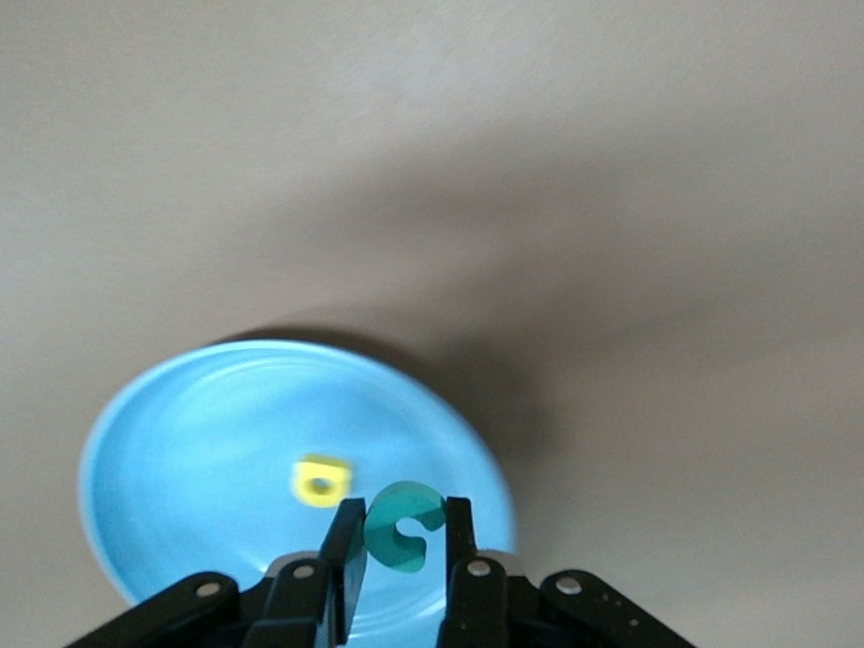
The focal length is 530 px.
Camera view: the blue plate at pixel (204, 461) left or right of the gripper? Reply in plain English.
Answer:
Left, no doubt.
tcp to the blue plate at pixel (204, 461) along the approach axis, how far
I need it in millimetres. Reply in plain English.
Answer:
The blue plate at pixel (204, 461) is 85mm ahead.
